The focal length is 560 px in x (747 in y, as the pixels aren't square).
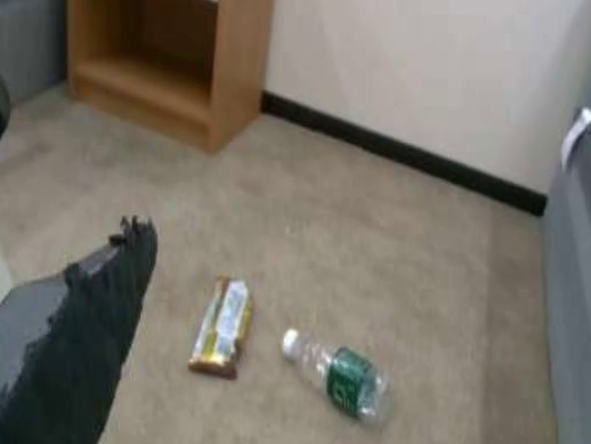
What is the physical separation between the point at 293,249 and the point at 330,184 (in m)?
0.286

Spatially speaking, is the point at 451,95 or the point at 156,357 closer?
the point at 156,357

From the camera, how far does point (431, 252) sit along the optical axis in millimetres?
1219

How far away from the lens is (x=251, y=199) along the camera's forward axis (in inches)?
49.06

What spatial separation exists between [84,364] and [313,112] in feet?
4.999

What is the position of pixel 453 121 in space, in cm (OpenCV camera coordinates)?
(42.9, -20.3, 147.4)

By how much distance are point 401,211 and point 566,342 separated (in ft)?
1.852

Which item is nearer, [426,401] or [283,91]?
[426,401]

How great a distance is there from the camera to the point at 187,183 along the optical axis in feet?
4.116

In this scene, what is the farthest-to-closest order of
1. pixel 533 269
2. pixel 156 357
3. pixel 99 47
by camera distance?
pixel 99 47 → pixel 533 269 → pixel 156 357

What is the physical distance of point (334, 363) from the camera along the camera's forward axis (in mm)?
807

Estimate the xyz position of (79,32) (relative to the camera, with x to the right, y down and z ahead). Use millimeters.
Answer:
(-521, -344, 1401)

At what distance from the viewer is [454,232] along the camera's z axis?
4.298 feet

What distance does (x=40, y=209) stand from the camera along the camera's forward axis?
1.080 meters

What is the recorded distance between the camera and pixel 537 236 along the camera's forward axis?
1.368 m

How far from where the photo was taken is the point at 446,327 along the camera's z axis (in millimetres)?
1021

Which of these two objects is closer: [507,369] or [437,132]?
[507,369]

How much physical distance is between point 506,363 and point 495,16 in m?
0.715

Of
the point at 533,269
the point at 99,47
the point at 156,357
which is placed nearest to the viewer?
the point at 156,357

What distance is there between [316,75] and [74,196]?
2.348 feet

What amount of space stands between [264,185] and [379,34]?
462 mm

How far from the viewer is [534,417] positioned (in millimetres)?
882

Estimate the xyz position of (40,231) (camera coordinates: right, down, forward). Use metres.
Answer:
(-0.452, 0.013, 1.025)
